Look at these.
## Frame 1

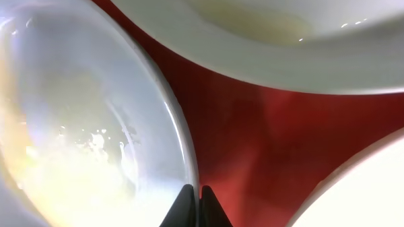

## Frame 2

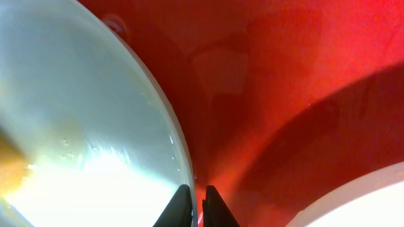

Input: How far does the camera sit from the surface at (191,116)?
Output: 3.9 inches
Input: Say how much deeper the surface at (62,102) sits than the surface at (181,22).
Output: 1.0 inches
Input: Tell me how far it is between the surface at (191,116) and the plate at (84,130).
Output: 2.4 inches
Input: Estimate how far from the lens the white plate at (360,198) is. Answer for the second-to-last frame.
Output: 3.1 inches
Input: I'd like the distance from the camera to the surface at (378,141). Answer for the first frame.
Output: 3.0 inches
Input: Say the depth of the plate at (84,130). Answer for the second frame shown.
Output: 4.5 inches
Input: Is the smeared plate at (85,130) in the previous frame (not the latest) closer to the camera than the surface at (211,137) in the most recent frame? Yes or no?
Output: No
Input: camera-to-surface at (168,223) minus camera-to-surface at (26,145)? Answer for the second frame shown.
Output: -2.6 inches
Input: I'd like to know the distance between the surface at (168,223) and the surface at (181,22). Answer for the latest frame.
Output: 2.9 inches
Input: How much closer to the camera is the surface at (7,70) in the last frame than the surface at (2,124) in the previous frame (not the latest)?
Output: 1.2 inches
